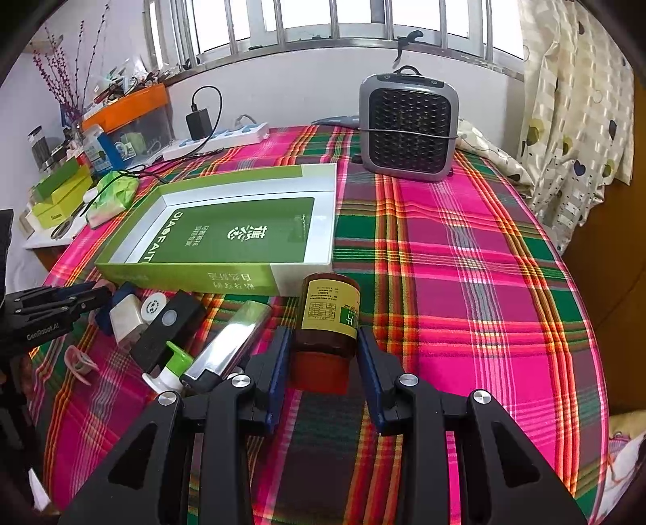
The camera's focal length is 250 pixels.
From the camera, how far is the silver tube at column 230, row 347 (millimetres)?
132 mm.
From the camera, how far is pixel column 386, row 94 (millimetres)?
211 mm.
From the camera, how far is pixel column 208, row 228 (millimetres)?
241 mm.
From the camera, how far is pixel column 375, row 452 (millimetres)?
104 mm.
